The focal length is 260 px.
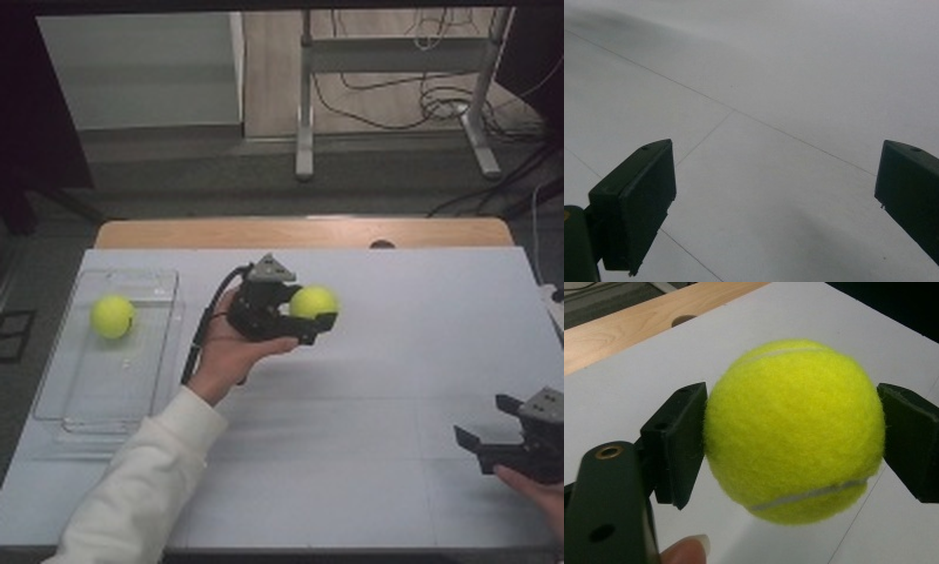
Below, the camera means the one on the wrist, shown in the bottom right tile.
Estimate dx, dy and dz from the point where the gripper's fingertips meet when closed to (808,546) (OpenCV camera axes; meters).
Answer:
(0.029, 0.100, 0.085)

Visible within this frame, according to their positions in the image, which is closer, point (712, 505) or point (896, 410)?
point (896, 410)

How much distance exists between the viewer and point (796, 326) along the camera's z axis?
0.363m

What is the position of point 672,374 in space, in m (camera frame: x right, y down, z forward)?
(-0.086, -0.053, 0.287)

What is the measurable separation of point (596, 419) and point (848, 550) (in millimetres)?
247

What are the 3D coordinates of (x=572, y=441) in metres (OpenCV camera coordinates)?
(-0.152, 0.016, 0.231)

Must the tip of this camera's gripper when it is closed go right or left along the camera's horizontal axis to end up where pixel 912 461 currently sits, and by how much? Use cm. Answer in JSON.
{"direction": "right", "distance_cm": 4.1}

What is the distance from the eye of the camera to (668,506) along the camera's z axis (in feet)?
0.664

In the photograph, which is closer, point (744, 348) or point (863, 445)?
point (863, 445)

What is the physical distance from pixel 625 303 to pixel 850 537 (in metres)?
1.750

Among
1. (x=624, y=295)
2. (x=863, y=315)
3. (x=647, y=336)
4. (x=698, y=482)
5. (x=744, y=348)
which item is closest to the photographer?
(x=698, y=482)

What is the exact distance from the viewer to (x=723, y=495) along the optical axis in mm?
211

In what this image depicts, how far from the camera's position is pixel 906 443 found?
3.40 inches

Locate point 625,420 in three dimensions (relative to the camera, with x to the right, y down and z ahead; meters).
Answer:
(-0.117, -0.003, 0.248)

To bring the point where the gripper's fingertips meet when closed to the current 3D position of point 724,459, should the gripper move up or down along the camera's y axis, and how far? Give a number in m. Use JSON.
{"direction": "down", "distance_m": 0.017}

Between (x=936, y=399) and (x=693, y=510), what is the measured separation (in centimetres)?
31.6

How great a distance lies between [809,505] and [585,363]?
33.1 centimetres

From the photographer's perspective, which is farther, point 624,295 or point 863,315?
point 624,295

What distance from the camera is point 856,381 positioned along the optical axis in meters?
0.086

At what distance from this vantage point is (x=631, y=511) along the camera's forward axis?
0.057m

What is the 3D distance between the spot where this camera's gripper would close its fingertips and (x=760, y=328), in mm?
274

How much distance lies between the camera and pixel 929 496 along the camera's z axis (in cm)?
7.9

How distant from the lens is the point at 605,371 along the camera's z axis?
282mm

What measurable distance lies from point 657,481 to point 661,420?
0.019 meters

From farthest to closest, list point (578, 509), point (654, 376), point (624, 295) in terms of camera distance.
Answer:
point (624, 295)
point (654, 376)
point (578, 509)

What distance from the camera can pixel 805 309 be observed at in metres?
0.394

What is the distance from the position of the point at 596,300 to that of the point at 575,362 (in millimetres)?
1529
